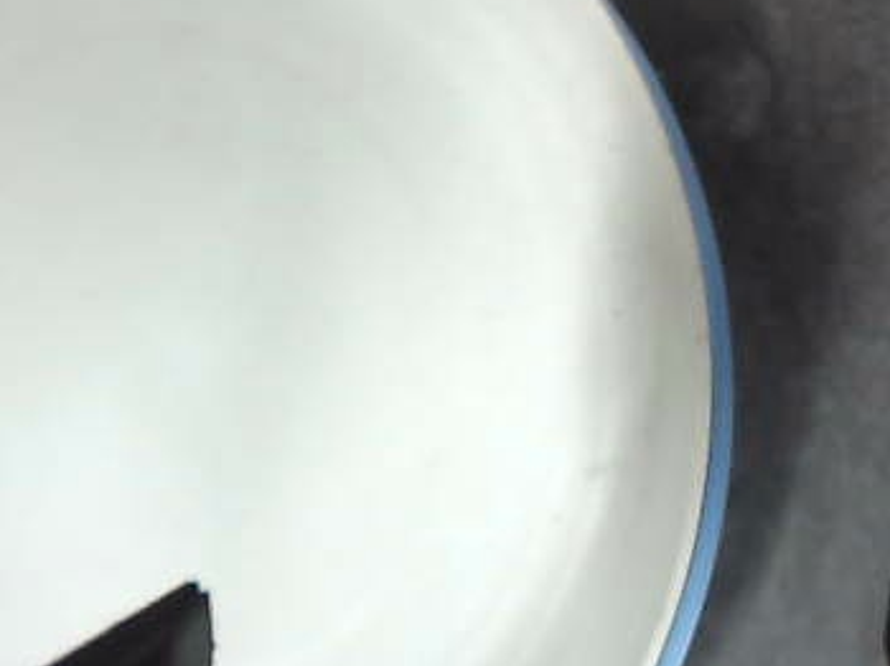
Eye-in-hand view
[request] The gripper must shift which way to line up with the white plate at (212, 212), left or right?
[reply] Left
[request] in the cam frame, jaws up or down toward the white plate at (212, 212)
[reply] Up
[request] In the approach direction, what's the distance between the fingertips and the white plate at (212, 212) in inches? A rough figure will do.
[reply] About 4 inches
